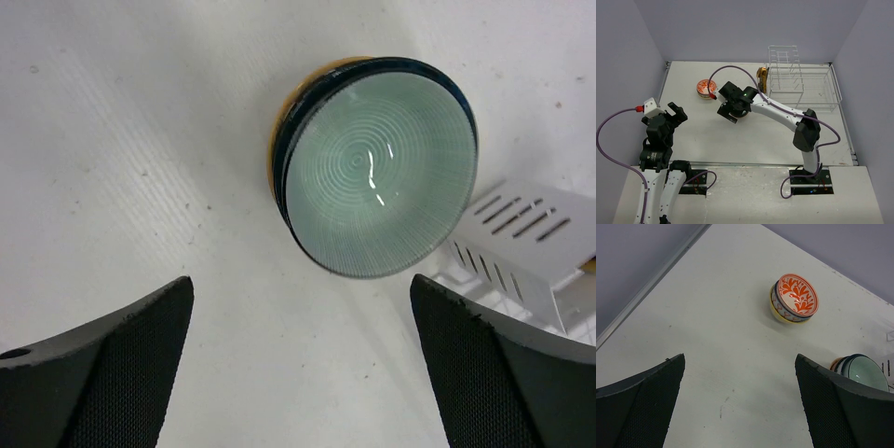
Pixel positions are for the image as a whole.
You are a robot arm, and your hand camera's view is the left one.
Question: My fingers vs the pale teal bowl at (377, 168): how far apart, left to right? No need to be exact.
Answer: Right by 49 mm.

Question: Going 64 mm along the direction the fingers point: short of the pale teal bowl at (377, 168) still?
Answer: Yes.

